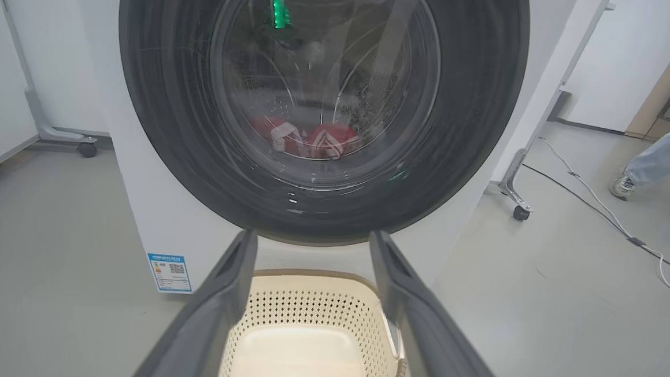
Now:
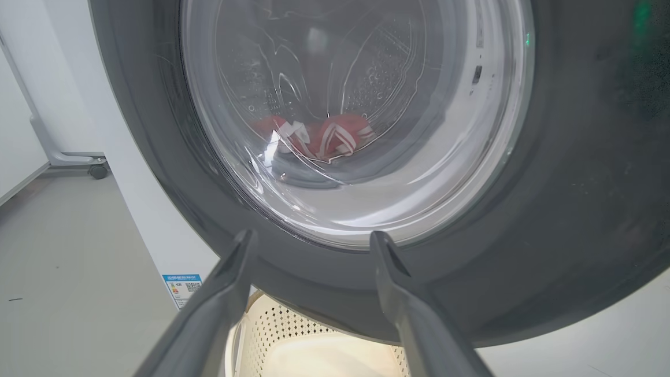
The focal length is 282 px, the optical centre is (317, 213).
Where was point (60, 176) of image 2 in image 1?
[47, 150]
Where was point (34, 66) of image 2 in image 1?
[37, 38]
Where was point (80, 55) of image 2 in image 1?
[100, 41]
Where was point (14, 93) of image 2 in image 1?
[12, 62]
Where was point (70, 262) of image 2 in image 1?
[53, 236]
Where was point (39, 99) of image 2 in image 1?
[36, 72]
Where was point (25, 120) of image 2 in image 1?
[19, 90]
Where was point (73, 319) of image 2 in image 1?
[51, 290]
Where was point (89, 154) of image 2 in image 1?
[82, 131]
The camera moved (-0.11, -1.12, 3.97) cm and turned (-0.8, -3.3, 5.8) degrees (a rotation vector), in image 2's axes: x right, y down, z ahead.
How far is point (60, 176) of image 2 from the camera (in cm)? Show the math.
Same point in image 1: (47, 150)
Lens distortion: too large to triangulate
Depth by eye ≈ 102.7 cm
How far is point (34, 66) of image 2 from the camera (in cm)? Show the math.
Same point in image 1: (37, 38)
Lens distortion: too large to triangulate
Depth by eye ≈ 81.2 cm
